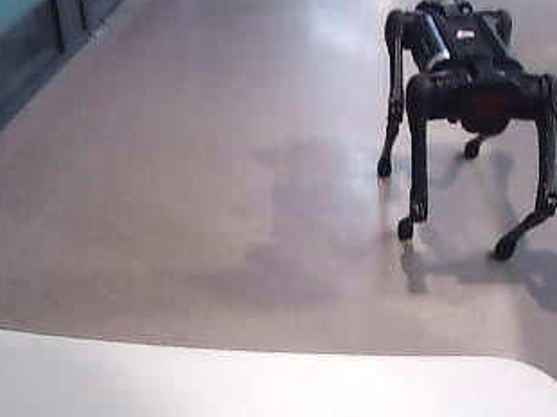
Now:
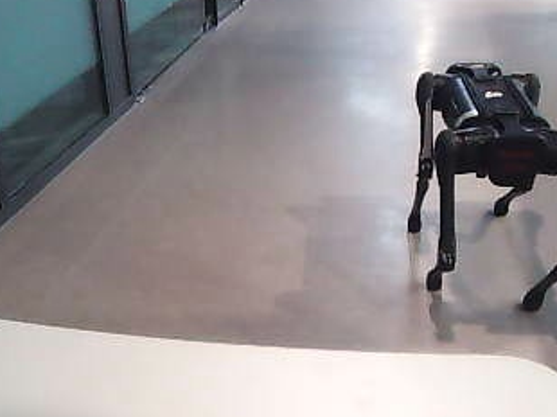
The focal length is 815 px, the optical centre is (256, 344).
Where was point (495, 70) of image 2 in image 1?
[465, 7]
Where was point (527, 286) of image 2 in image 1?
[498, 234]
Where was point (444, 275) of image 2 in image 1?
[416, 225]
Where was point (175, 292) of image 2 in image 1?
[141, 245]
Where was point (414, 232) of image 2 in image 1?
[384, 177]
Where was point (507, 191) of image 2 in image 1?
[478, 135]
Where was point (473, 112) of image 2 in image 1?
[445, 54]
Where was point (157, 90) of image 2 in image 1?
[114, 23]
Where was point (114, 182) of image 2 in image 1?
[72, 126]
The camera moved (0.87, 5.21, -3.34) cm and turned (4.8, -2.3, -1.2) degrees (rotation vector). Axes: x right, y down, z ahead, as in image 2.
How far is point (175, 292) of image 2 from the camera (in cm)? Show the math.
In image 1: (141, 245)
Lens distortion: small
Without the rotation = (141, 245) rotated by (-4.8, 2.3, 1.2) degrees = (176, 312)
Shift in y = 312 - 292 = 20 px
Pixels from centre = 312 - 344 = -32 px
Depth = (focal length * move down - pixels from centre * move ahead) / shift = (815 * 5.21 - (-32) * (-3.34)) / 20 = (4246.15 - 106.88) / 20 = 4139.27 / 20 = 207.0 cm
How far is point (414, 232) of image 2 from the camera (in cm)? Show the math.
In image 1: (384, 177)
Lens distortion: small
Without the rotation = (384, 177) rotated by (-4.8, 2.3, 1.2) degrees = (419, 249)
Shift in y = 249 - 232 = 17 px
Pixels from centre = 249 - 344 = -95 px
Depth = (focal length * move down - pixels from centre * move ahead) / shift = (815 * 5.21 - (-95) * (-3.34)) / 17 = (4246.15 - 317.3) / 17 = 3928.85 / 17 = 231.1 cm
